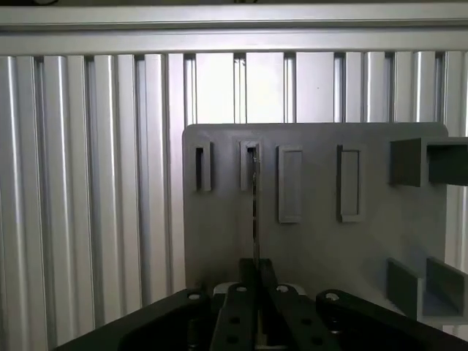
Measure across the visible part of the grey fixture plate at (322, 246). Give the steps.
Physical size ≈ 20.7 cm
Opposite edges: (184, 216), (444, 216)
Apparent size = 444 - 184 = 260 px
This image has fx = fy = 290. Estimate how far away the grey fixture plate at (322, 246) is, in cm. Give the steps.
Distance from the camera = focal length * physical size / apparent size = 290 * 20.7 / 260 = 23.1 cm
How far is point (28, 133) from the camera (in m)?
0.229
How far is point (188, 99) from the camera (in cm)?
23.0
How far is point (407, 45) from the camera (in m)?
0.226
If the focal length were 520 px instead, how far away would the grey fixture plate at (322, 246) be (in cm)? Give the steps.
Distance from the camera = focal length * physical size / apparent size = 520 * 20.7 / 260 = 41.4 cm
